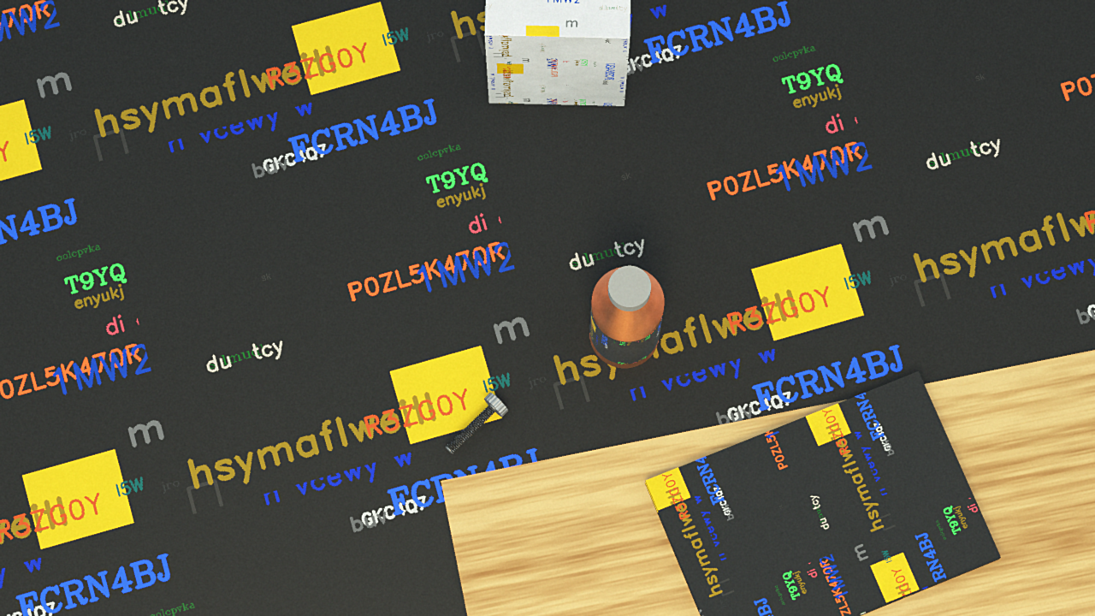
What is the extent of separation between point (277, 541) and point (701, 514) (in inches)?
12.34

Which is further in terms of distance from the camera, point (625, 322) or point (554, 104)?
point (554, 104)

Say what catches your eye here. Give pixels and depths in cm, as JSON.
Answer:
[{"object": "bolt", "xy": [478, 421], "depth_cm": 219.7}]

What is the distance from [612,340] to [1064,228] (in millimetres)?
369

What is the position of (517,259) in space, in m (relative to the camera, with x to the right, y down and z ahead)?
(-0.023, -0.036, 2.239)

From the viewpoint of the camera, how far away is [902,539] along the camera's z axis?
2.177 metres

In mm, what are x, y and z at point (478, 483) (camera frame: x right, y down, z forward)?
(-51, 130, 2198)

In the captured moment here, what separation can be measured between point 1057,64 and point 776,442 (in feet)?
1.217

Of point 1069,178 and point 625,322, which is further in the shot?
point 1069,178

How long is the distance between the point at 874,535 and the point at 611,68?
1.290ft

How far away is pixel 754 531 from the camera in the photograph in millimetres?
2179

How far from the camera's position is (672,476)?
218.9cm

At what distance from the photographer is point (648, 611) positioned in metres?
2.176

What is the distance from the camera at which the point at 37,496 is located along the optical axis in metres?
2.197

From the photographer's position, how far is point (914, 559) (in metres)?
2.174

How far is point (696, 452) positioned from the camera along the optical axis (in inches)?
86.74

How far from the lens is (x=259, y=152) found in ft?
7.410
